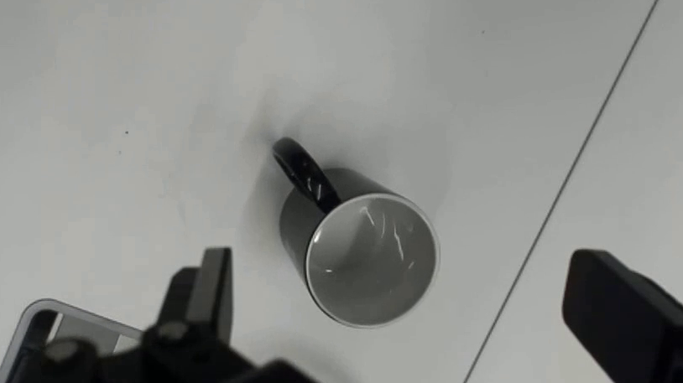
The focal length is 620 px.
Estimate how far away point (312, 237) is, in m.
0.362
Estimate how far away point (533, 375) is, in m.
0.507
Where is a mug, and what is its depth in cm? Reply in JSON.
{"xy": [355, 230], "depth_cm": 46.0}
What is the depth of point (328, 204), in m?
0.366
